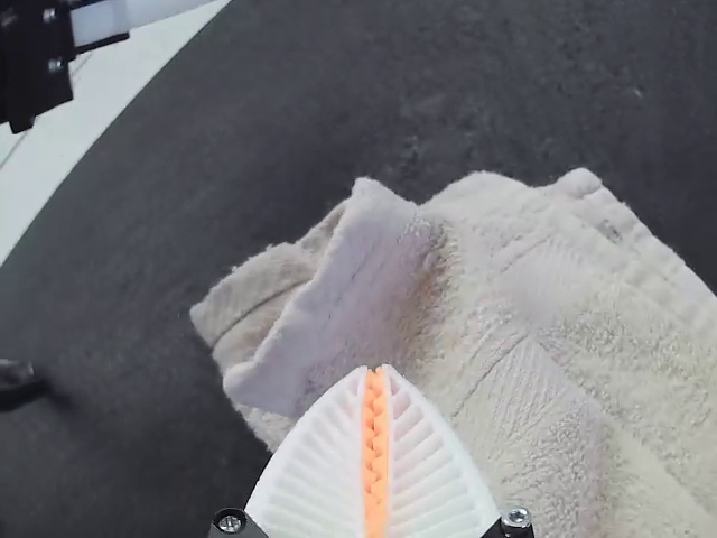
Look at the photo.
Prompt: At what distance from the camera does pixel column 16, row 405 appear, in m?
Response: 0.291 meters

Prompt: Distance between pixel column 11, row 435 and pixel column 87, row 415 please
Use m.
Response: 0.095 meters

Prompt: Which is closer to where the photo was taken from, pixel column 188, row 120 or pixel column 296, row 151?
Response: pixel column 296, row 151

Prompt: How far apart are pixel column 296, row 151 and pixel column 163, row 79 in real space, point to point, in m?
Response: 0.199 meters

